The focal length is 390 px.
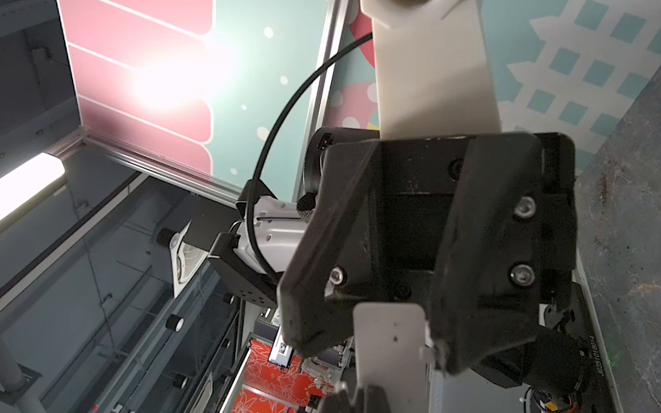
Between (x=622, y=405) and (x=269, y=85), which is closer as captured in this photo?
(x=622, y=405)

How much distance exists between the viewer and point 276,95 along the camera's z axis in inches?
27.21

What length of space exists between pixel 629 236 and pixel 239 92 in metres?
0.62

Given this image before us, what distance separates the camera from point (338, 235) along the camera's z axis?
0.12 meters

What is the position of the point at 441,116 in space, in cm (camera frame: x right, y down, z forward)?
(4.2, -3.2, 14.6)

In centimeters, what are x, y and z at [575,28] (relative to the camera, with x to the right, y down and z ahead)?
(32.7, -22.1, 50.1)

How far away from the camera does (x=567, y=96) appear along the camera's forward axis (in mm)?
549

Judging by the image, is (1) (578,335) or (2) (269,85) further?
(2) (269,85)

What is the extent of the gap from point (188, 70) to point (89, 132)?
0.36 metres

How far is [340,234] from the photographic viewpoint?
0.12 meters

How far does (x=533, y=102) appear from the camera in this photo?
56.9 centimetres

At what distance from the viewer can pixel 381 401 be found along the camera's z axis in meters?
0.09

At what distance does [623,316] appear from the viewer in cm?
38.6

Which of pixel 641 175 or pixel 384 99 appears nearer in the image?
pixel 384 99

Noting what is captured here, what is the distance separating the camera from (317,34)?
0.61 meters

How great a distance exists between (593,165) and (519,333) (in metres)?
0.52

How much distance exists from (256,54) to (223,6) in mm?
82

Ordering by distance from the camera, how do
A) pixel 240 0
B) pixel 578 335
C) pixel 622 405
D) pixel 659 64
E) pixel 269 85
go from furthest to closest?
pixel 269 85, pixel 240 0, pixel 659 64, pixel 578 335, pixel 622 405

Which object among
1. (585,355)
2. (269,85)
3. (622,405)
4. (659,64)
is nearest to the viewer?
(622,405)

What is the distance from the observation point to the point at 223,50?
67.7 centimetres

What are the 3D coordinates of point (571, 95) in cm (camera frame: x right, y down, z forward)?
(34.9, -15.1, 54.6)

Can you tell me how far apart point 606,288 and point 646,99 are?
0.725 feet

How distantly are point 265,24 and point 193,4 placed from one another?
0.13 meters
